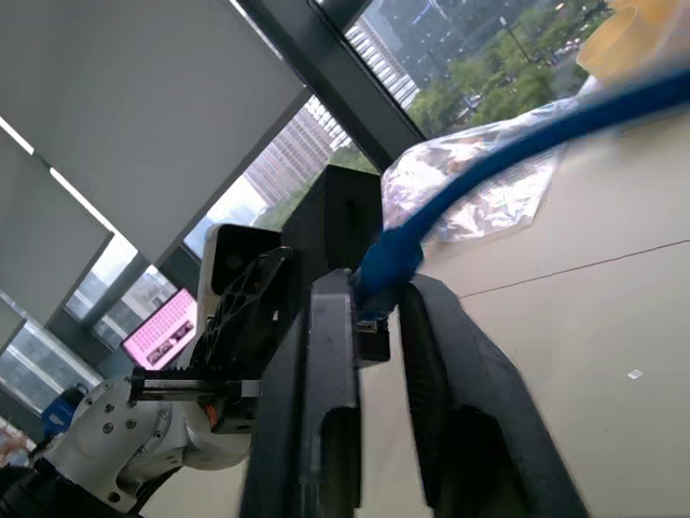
1. Point x=304, y=244 is how far from the camera (m)? Leave out the unit.
0.152
2. Point x=499, y=354 is how far from the camera (m)? Leave out the unit.
0.072
3. Point x=391, y=249 is how far from the camera (m)? Leave out the unit.
0.086
4. Point x=360, y=221 is how far from the camera (m)? Leave out the unit.
0.145
5. Point x=602, y=269 is how far from the camera (m)? Leave out the unit.
0.327
